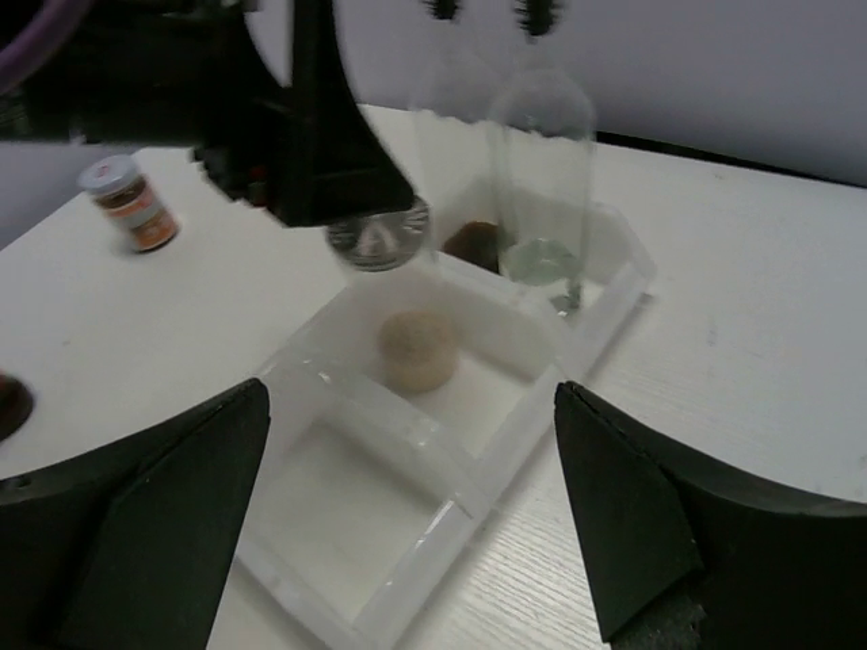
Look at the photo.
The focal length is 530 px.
Q1. Teleop here, how wide is the white-lidded jar so I can set the jaws? In mm, please. Use a full sentence.
A1. To grasp the white-lidded jar, the gripper must open about 57 millimetres.

Q2. Which of these is closer to the viewer: the shaker or the white-lidded jar? Use a full sentence.
A2. Between the shaker and the white-lidded jar, the one closer to the camera is the shaker.

Q3. Can you estimate how far the shaker at pixel (386,236) is from the white-lidded jar at pixel (130,205)? In mm, please. Use a full sentence.
A3. The white-lidded jar and the shaker sit about 406 millimetres from each other.

